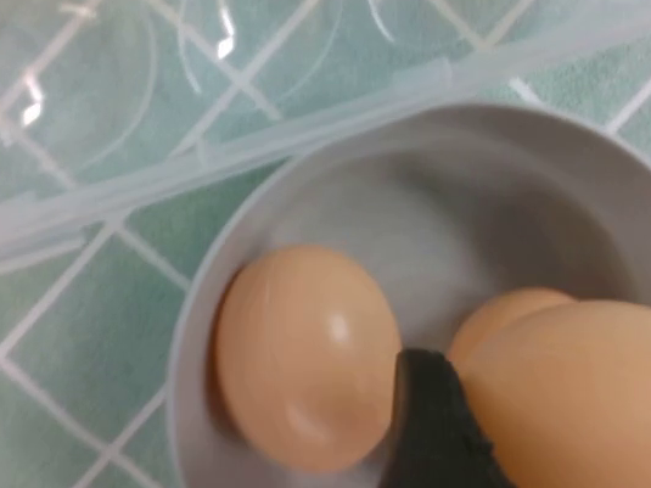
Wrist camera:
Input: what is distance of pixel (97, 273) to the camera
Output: Close to 19.1 centimeters.
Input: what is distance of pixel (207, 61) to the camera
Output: Close to 18.9 centimeters.
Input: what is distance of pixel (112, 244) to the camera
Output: Close to 19.1 centimeters.
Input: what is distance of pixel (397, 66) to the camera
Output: Close to 19.1 centimeters.
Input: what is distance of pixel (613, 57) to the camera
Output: Close to 19.2 centimeters.
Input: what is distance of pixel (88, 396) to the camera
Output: Close to 19.3 centimeters.
